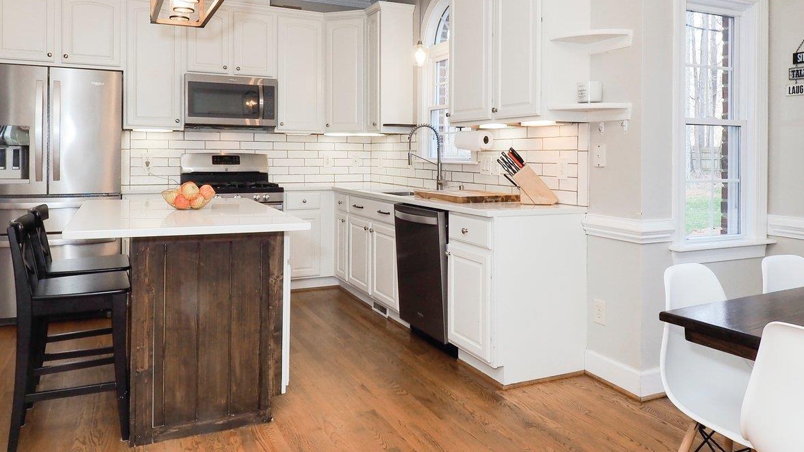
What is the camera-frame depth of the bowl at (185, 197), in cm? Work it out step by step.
Opposite edges: (161, 195), (215, 192)
Real size across the view: about 29.6 cm
Apparent size = sqrt((215 - 161)^2 + (195 - 192)^2) = 54 px
Focal length: about 570 px
Depth = focal length * real size / apparent size = 570 * 29.6 / 54 = 312.4 cm
